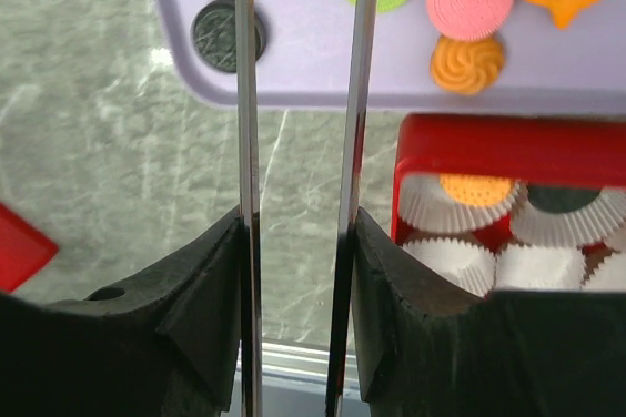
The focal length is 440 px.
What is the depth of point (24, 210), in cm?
45.1
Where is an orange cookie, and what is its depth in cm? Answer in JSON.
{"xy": [480, 191], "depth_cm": 28.9}
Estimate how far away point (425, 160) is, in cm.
24.3
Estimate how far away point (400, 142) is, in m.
0.271
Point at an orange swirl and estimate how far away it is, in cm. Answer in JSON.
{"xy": [465, 68], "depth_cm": 25.0}
